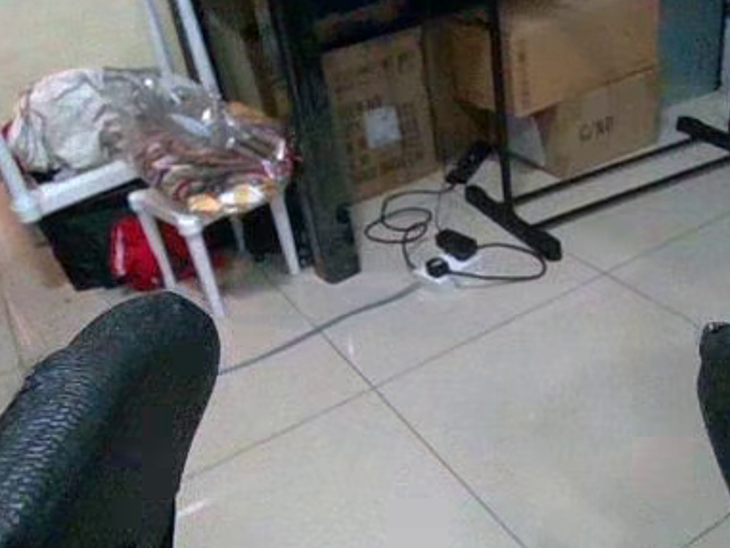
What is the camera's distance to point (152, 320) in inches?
3.57

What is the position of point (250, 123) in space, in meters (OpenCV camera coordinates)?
(-0.224, -0.298, 1.561)

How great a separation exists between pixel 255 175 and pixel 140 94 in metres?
0.302

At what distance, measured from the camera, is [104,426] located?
0.227ft

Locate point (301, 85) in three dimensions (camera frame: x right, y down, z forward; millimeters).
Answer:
(-120, -367, 1531)

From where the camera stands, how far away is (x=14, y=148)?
177.4 cm

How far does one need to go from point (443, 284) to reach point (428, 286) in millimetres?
33

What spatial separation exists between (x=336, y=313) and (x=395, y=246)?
0.267m

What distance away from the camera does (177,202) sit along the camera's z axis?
5.126ft

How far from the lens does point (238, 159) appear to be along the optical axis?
1.546 meters

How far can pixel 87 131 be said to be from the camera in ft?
5.844

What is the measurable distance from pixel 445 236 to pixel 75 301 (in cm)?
87.3

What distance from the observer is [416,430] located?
1317 millimetres

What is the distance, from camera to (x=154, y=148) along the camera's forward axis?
1.556 meters

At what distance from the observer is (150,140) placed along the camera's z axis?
5.127ft

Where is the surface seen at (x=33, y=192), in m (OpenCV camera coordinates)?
(-0.721, -0.178, 1.738)

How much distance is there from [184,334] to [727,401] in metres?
0.064
